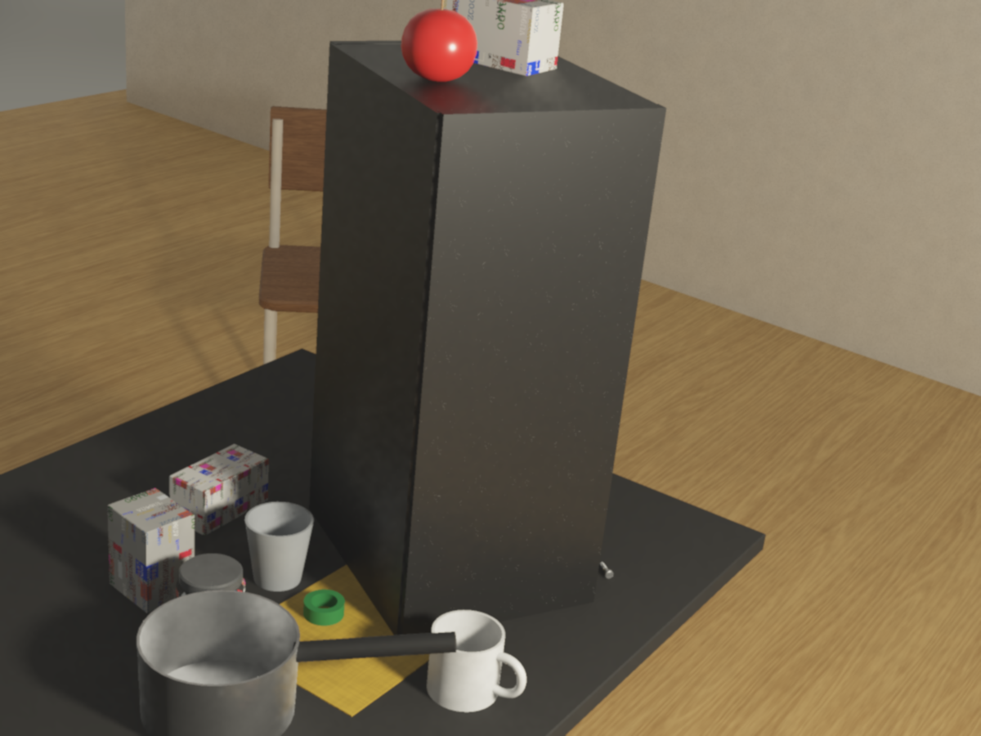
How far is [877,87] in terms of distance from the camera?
4414 mm

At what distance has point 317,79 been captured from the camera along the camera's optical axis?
594.4 centimetres

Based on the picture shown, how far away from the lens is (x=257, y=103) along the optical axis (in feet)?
20.393

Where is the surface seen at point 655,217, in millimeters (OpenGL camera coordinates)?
(606, 555, -5071)

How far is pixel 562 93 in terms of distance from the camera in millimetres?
1504

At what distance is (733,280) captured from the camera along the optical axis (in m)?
4.939

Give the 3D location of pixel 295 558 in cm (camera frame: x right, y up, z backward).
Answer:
(-24.0, -23.4, -169.4)

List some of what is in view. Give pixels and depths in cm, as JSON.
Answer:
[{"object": "mug", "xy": [469, 670], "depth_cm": 151.1}]

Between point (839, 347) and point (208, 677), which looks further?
point (839, 347)

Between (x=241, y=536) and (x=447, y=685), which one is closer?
(x=447, y=685)

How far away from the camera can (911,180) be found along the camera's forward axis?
442.9 cm

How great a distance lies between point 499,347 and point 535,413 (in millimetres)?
104

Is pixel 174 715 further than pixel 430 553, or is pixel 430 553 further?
pixel 430 553

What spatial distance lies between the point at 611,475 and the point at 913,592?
6.408 feet

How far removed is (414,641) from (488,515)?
0.215 m

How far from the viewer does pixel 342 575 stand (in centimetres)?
175.4

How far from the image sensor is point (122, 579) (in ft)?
5.467

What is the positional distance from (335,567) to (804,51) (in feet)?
10.795
